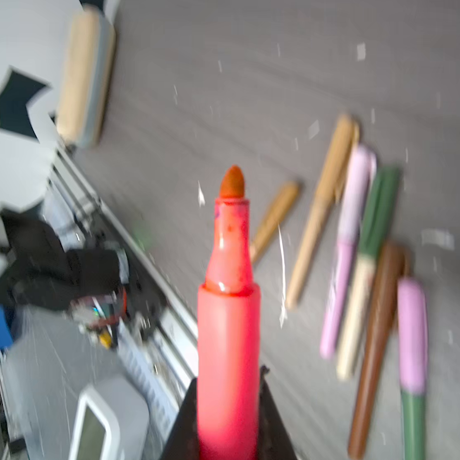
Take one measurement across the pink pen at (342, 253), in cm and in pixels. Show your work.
True span ≈ 13.9 cm
Edge pixels: (320, 354), (366, 147)
Span in pixels = √((366 − 320)² + (354 − 147)²) = 212 px
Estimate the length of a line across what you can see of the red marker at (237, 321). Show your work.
True span ≈ 1.4 cm
Edge pixels: (197, 321), (259, 322)
Span in pixels = √((259 − 197)² + (322 − 321)²) = 62 px
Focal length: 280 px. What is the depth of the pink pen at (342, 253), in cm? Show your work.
Depth = focal length × true span / span in pixels = 280 × 13.9 / 212 = 18.4 cm
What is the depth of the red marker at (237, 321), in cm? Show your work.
Depth = focal length × true span / span in pixels = 280 × 1.4 / 62 = 6.3 cm
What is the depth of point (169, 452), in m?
0.066
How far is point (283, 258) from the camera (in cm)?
23.2
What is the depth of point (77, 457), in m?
0.322
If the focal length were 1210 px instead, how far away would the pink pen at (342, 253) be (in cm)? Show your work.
Depth = focal length × true span / span in pixels = 1210 × 13.9 / 212 = 79.3 cm
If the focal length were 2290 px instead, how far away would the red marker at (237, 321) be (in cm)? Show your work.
Depth = focal length × true span / span in pixels = 2290 × 1.4 / 62 = 51.7 cm
